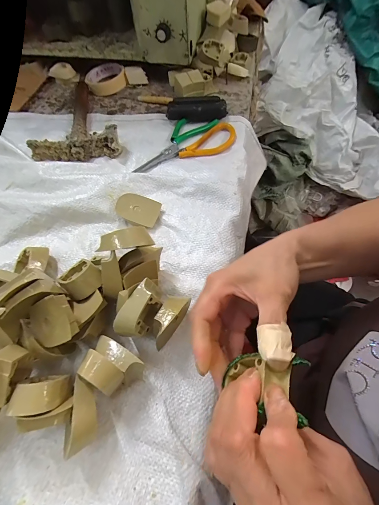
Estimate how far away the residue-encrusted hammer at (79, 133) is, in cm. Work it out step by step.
Edge pixels: (26, 143), (120, 143)
Real span across the line of sight ≈ 17.1 cm
Apparent span = 120 - 26 = 94 px
Focal length ≈ 250 px
Distance from the camera = focal length · real span / apparent span = 250 · 17.1 / 94 = 45.5 cm
